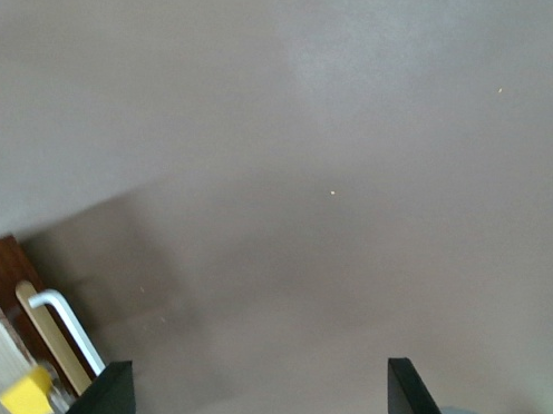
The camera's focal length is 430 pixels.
[request] Please compute the straight-line distance between the spot at pixel 429,381 and the handle @ 77,328. Answer in a sentence. If something is missing from the image, reply "absent".
[reply] A straight line from the spot at pixel 429,381 to the handle @ 77,328 would be 0.486 meters long.
